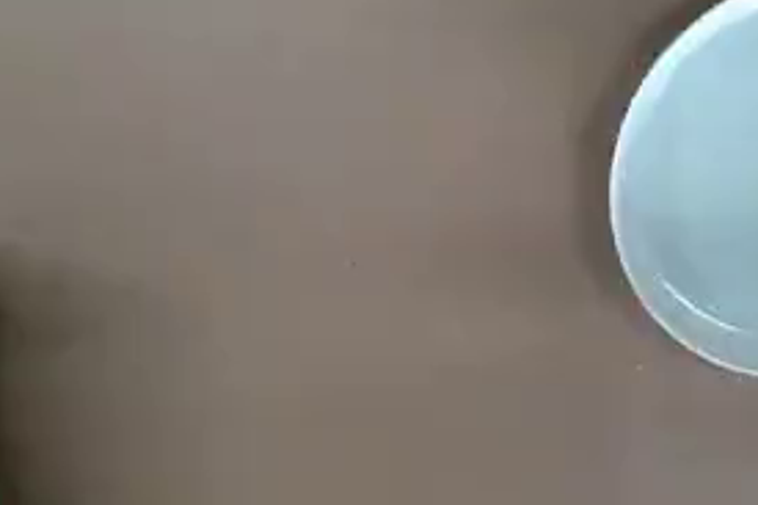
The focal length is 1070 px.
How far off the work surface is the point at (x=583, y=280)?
about 0.0 cm

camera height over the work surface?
about 48.1 cm

